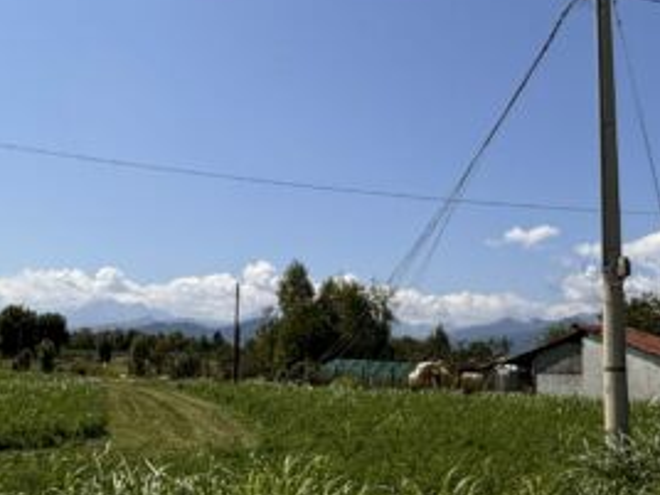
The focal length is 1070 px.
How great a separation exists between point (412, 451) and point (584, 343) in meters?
35.1

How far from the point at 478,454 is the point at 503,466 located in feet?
7.15

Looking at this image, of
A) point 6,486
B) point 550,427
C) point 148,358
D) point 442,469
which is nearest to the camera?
point 6,486

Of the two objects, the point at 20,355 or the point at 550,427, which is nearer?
the point at 550,427

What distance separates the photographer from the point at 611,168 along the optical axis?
10040mm

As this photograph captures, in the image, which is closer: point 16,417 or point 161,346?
point 16,417

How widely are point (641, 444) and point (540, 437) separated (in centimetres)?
1347

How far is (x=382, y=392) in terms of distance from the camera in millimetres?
45584

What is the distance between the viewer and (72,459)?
16.7 m

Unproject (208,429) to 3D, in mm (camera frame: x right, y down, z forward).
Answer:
(-3112, 4628, 27182)

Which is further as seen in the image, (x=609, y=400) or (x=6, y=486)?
(x=6, y=486)

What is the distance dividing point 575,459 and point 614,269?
69.2 inches

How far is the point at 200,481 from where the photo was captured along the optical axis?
27.6 ft

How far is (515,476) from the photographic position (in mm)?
15235

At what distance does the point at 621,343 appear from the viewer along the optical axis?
31.5 feet

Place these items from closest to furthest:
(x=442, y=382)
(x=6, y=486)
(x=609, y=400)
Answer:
(x=609, y=400), (x=6, y=486), (x=442, y=382)

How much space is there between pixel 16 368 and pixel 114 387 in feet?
93.9

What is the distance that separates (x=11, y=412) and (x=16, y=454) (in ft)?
26.1

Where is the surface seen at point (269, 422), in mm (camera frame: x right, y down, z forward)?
(-1639, 4675, 28789)

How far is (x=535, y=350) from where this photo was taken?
57.3 metres

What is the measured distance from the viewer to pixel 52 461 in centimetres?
1604

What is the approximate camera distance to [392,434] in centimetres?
2371

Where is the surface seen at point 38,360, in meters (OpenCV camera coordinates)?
(-20.33, 7.92, 73.36)
